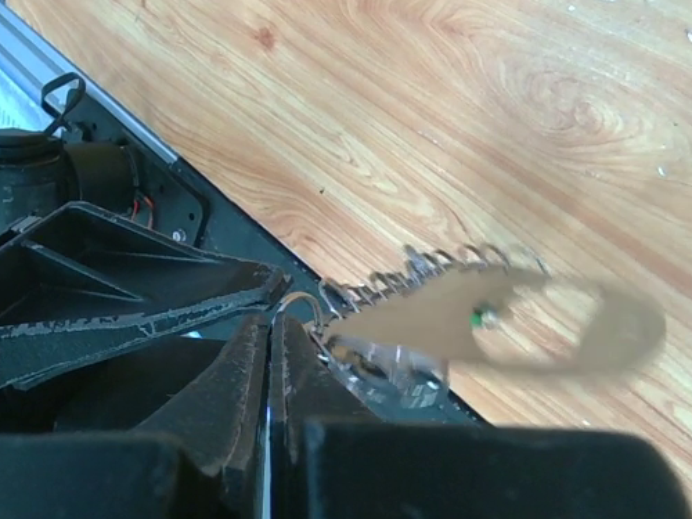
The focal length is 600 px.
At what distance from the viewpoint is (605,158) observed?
0.283 m

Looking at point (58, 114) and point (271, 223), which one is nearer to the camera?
point (271, 223)

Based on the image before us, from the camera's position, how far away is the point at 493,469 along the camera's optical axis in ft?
0.112

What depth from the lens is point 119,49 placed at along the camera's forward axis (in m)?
0.467

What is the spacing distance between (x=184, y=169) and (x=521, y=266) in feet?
0.860

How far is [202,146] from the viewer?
43.6 cm

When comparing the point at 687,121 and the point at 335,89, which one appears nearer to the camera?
the point at 687,121

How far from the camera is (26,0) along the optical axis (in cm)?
53.4

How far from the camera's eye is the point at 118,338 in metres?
0.152

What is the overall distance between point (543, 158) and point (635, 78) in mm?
51

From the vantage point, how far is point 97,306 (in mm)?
165

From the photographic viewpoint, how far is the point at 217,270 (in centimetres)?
17.2

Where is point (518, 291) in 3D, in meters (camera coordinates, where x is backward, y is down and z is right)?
(-0.322, 0.016, 0.088)

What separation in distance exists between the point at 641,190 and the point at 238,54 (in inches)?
10.11

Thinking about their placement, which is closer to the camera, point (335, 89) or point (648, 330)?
point (648, 330)

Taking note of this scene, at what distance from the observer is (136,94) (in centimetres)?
46.8

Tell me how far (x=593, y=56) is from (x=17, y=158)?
0.341 meters

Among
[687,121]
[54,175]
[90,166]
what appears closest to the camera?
[687,121]

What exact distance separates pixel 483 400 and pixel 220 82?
27.0 centimetres

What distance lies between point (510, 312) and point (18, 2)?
541mm

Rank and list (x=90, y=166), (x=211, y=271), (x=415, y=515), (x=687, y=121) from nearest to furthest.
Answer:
(x=415, y=515)
(x=211, y=271)
(x=687, y=121)
(x=90, y=166)

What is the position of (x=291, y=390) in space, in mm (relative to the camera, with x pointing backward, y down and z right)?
(-90, 20, -9)

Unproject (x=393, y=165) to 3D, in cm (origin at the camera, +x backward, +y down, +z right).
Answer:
(-34.6, -5.4, 2.6)
